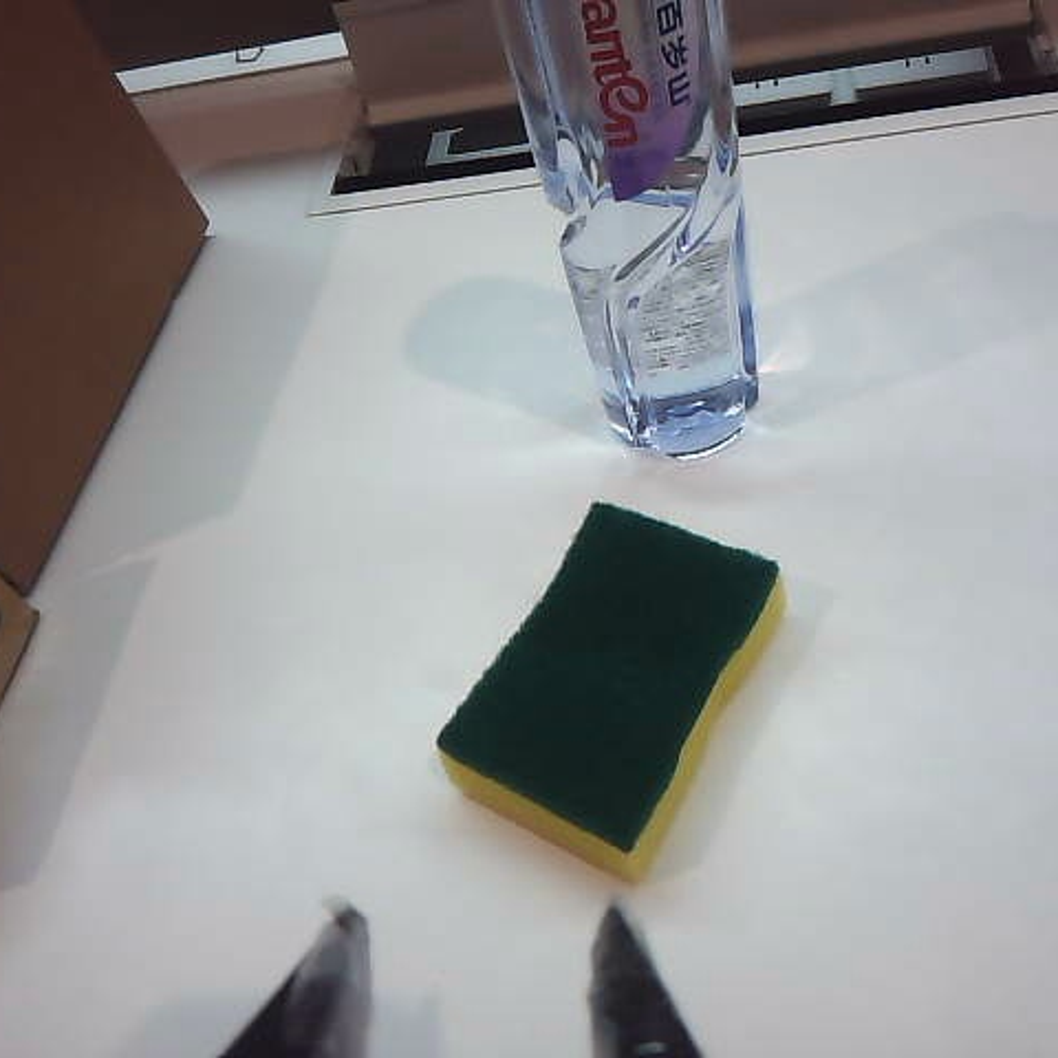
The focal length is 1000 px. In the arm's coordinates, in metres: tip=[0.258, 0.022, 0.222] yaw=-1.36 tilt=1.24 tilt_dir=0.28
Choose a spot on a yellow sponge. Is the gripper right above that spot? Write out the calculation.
Yellow sponge: pixel (616, 671)
Where the gripper would land: below the picture
Gap right in the picture ≈ -0.018 m
Gap up in the picture ≈ 0.128 m
Picture right, in the arm's axes = (cos(yaw), sin(yaw)) = (cos(-1.36), sin(-1.36)) = (0.209, -0.978)
Picture up, in the arm's axes = (-sin(yaw), cos(yaw)) = (0.978, 0.209)
Move = gap right × picture right + gap up × picture up = -0.018 × (0.209, -0.978) + 0.128 × (0.978, 0.209) = (0.121, 0.044) m
Goal = tip + move = (0.258, 0.022) + (0.121, 0.044) = (0.379, 0.066) m
Length of the move = √(0.121² + 0.044²) = 0.129 m
Lined up (within 0.02 m)? 0.129 ≥ 0.02, so no
